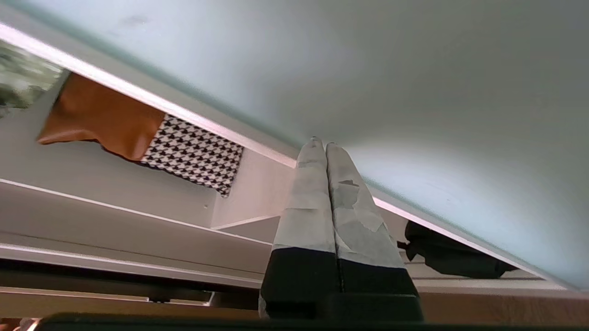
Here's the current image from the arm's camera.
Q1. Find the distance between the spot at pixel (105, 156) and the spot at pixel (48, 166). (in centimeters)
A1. 10.0 cm.

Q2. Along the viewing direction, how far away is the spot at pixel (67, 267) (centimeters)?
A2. 70.6 cm.

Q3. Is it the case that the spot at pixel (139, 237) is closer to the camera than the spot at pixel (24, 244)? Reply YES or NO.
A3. NO.

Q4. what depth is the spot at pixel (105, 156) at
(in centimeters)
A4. 64.7 cm.

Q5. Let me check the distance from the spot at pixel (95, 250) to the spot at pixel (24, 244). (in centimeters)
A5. 11.5 cm.

